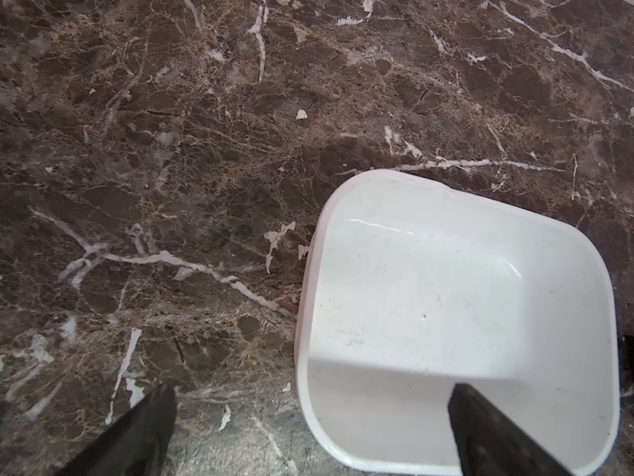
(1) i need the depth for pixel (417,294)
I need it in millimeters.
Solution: ~250 mm
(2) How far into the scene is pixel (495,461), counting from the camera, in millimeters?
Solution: ~76 mm
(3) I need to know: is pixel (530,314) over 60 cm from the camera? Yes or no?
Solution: no
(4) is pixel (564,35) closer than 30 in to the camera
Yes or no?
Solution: yes
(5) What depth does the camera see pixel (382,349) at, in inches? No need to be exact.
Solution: ~9 in
